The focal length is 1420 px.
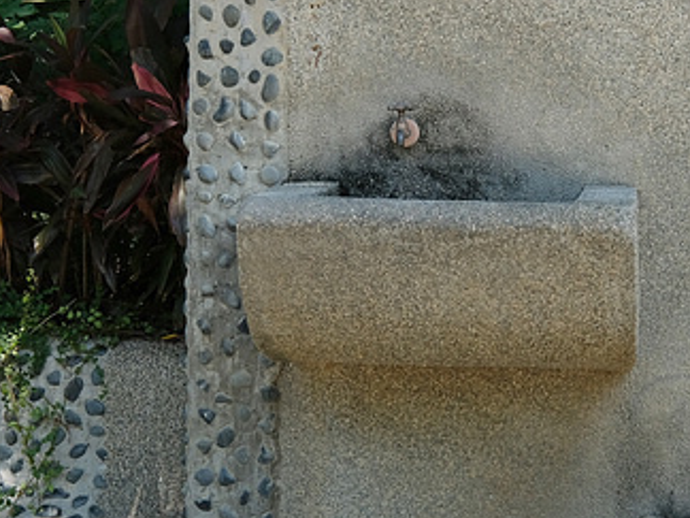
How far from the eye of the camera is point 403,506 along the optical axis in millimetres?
3708

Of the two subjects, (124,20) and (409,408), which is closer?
(409,408)

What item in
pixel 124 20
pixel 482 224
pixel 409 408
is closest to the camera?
pixel 482 224

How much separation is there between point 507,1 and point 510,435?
1105 mm

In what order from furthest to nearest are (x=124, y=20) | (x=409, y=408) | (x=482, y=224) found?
1. (x=124, y=20)
2. (x=409, y=408)
3. (x=482, y=224)

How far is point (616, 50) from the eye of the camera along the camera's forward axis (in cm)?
351

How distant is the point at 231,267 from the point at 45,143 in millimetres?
940

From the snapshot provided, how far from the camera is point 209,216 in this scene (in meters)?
3.71

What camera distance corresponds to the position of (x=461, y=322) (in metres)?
3.21

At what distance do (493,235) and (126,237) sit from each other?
1.71 m

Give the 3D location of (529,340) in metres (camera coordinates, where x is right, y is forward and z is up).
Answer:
(0.42, 3.23, -0.18)

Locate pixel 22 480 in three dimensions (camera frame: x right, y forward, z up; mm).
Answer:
(-929, 4184, -637)

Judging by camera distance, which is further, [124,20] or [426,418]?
[124,20]

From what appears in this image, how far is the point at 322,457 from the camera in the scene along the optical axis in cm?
373

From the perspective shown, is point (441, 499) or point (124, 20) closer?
point (441, 499)

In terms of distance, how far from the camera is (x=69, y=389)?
4.17 metres

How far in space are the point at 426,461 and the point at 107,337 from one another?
1.10 meters

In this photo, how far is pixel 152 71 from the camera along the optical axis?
406 centimetres

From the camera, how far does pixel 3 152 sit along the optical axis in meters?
4.30

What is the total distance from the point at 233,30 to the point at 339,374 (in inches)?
36.3

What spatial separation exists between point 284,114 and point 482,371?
84 centimetres

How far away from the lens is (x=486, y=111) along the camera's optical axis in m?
3.58

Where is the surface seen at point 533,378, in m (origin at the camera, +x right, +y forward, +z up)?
(0.48, 3.60, -0.30)
